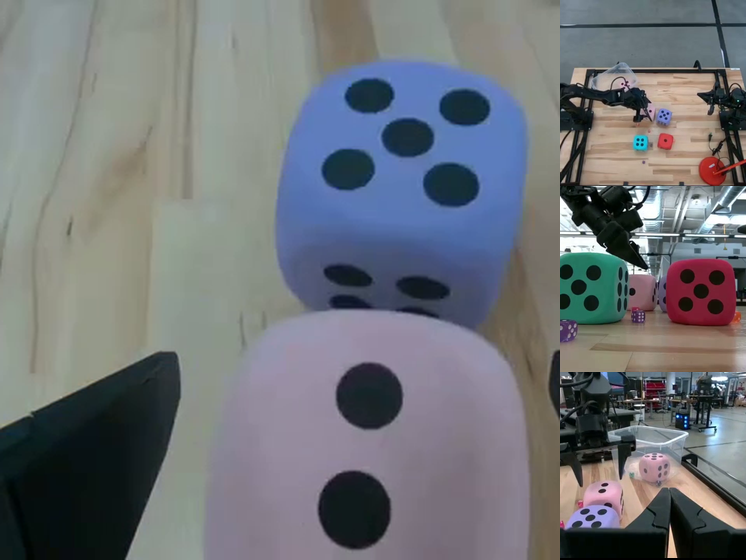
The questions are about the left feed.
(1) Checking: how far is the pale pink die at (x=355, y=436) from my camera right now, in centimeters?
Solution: 12.5
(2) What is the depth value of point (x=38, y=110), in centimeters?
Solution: 32.0
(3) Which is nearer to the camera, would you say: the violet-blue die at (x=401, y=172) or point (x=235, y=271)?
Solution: violet-blue die at (x=401, y=172)
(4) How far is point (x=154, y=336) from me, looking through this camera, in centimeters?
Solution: 23.7
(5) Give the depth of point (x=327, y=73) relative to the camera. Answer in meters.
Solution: 0.298
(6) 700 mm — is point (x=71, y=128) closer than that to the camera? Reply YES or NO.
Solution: YES.
